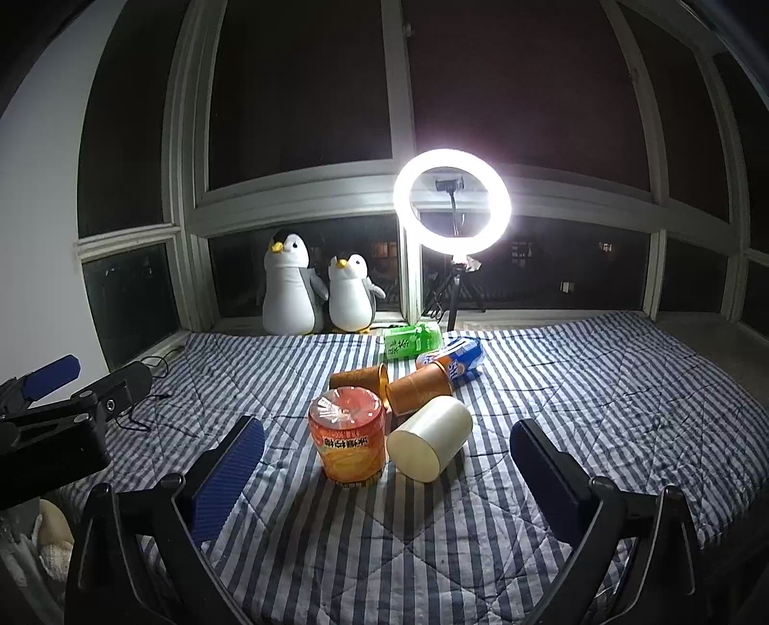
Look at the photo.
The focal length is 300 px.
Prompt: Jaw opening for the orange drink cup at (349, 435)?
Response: 0.084 m.

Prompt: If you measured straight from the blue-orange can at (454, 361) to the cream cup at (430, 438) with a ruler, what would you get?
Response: 0.224 m.

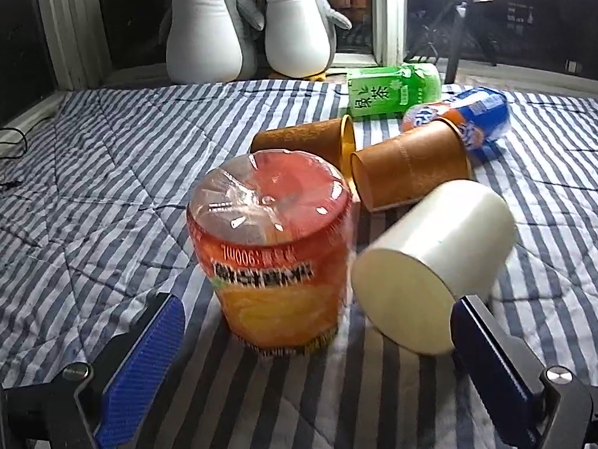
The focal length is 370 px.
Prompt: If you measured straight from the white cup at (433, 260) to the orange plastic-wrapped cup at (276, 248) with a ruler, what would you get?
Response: 0.078 m.

